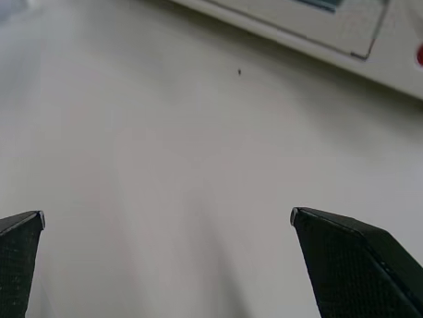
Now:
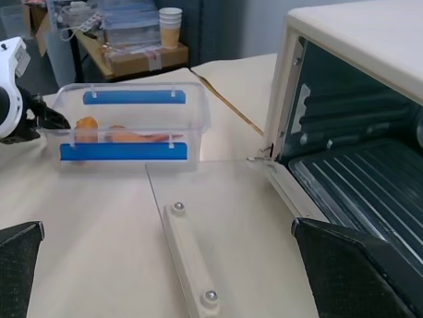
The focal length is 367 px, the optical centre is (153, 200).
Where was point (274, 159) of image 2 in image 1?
out of view
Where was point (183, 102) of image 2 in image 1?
out of view
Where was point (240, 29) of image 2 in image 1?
out of view
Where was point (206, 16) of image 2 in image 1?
out of view
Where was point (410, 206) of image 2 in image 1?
out of view
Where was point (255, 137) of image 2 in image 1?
out of view
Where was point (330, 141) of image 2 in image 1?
out of view
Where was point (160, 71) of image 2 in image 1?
out of view
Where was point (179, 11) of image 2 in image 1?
out of view
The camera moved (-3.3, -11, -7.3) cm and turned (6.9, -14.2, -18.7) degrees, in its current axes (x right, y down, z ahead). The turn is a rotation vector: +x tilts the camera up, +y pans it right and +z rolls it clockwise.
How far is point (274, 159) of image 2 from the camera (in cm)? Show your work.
Same point in image 1: out of view, so can't triangulate
Estimated depth ≈ 40.7 cm
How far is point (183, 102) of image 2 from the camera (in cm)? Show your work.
Same point in image 1: out of view, so can't triangulate
Estimated depth ≈ 51.9 cm
